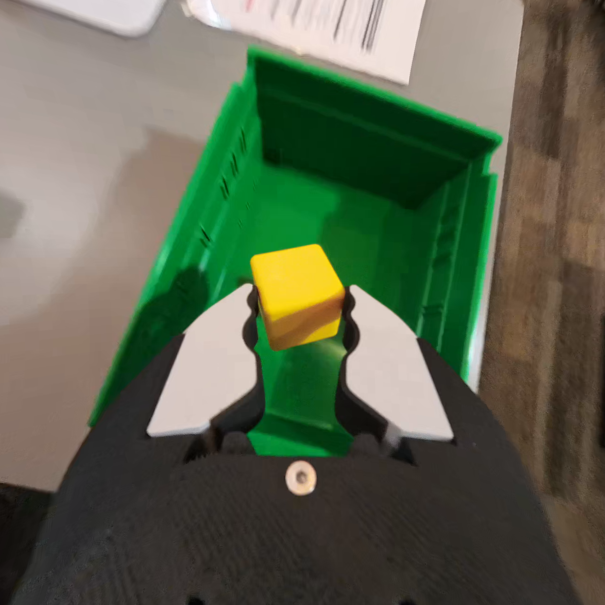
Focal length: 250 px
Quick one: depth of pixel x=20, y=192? 0.251 meters.
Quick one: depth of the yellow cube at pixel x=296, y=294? 0.123 meters.
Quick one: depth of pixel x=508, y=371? 1.037 meters.
